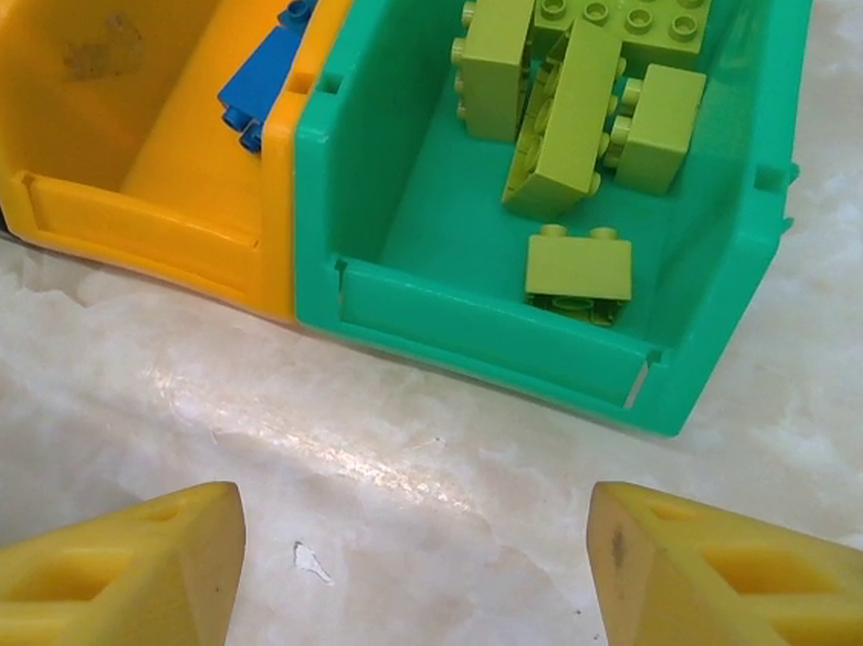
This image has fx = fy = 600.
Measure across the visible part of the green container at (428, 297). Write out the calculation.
Actual span ≈ 12.1 cm
Opposite edges: (304, 113), (791, 180)
Span in pixels = √((791 - 304)² + (180 - 113)²) = 492 px
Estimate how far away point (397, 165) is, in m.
0.22
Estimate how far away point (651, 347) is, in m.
0.16
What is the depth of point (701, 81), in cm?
20.0
